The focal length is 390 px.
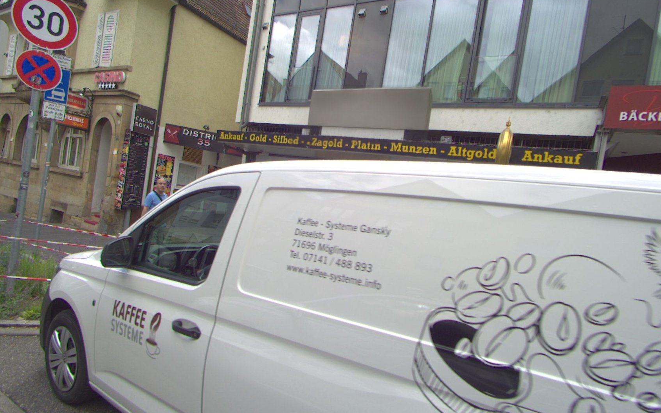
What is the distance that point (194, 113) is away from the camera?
1350 cm

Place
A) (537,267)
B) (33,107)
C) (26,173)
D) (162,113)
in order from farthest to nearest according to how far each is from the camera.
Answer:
(26,173) → (33,107) → (162,113) → (537,267)

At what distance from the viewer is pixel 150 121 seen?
11.8 m

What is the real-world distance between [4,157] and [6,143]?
1.90ft

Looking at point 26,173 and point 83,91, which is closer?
point 83,91

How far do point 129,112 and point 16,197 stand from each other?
708 centimetres

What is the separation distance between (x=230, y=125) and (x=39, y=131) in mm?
7201

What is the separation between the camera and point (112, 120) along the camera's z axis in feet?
38.3

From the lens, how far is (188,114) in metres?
13.3

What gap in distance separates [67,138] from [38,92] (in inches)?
449

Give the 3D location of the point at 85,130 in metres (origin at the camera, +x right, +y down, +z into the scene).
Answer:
(-7.67, -2.27, 12.23)

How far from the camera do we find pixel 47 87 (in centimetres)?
441

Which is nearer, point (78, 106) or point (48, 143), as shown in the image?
point (78, 106)

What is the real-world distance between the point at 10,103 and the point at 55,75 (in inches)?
586

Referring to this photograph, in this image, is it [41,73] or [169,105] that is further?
[169,105]

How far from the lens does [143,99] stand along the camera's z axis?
39.2 ft

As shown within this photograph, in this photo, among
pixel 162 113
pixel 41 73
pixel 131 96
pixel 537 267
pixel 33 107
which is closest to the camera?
pixel 537 267

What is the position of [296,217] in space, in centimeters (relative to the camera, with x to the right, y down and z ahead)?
(-15, 5, 176)

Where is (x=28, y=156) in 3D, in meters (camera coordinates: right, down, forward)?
(-11.66, -1.85, 15.07)

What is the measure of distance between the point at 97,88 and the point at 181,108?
2477mm

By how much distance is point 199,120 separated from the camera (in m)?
13.7

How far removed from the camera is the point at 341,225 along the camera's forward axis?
1.44 m

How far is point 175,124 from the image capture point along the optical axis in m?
13.0
